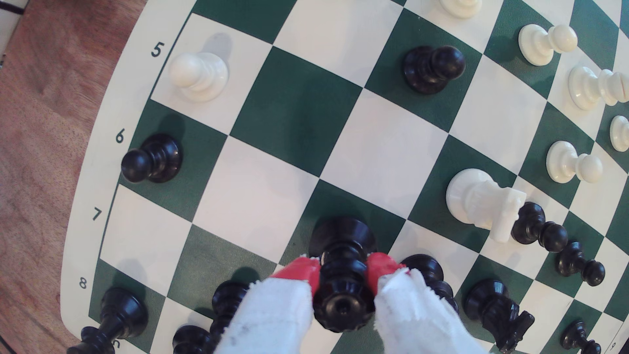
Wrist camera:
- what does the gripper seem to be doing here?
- it seems to be picking up or placing a black chess piece.
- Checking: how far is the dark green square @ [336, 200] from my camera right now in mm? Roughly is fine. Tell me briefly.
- About 151 mm.
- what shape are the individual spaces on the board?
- they're square
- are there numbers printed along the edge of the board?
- yes, there are numbers along the board's border.
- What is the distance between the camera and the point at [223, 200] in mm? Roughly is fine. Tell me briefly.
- Close to 149 mm.
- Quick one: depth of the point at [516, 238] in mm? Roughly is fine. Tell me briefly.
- 155 mm, roughly.
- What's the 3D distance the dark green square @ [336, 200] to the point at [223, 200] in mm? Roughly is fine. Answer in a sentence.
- My estimate is 43 mm.
